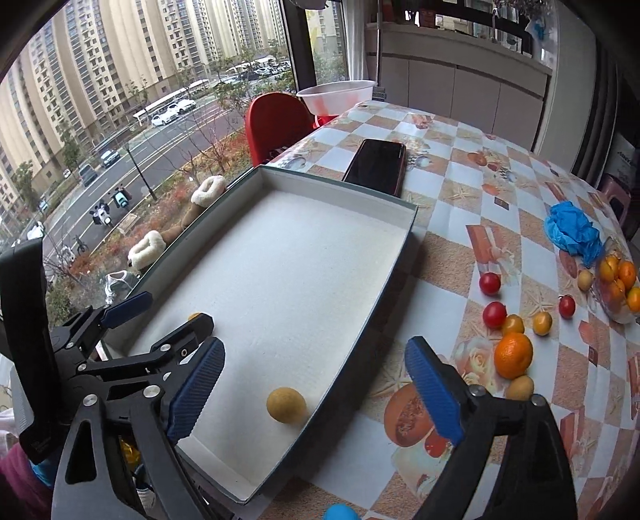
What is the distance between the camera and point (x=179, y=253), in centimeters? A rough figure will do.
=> 24 cm
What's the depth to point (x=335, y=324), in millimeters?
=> 200 mm
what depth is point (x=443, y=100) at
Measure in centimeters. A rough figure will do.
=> 108 cm
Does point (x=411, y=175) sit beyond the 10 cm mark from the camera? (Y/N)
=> Y
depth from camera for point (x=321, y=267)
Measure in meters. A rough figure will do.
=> 0.24 m
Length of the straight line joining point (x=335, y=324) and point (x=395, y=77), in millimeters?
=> 1625 mm
